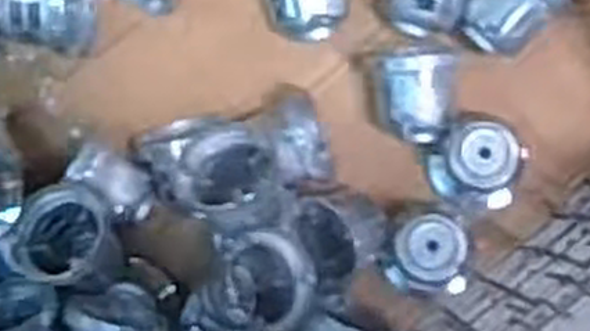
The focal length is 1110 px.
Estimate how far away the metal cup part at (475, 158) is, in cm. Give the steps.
Edge pixels: (423, 157), (527, 157)
Real span ~ 9.8 cm
Span in pixels = 527 - 423 = 104 px
Distance = focal length * real span / span in pixels = 1110 * 9.8 / 104 = 104.6 cm
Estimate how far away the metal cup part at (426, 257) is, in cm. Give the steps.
Edge pixels: (384, 251), (471, 251)
Real span ~ 8.1 cm
Span in pixels = 471 - 384 = 87 px
Distance = focal length * real span / span in pixels = 1110 * 8.1 / 87 = 103.3 cm
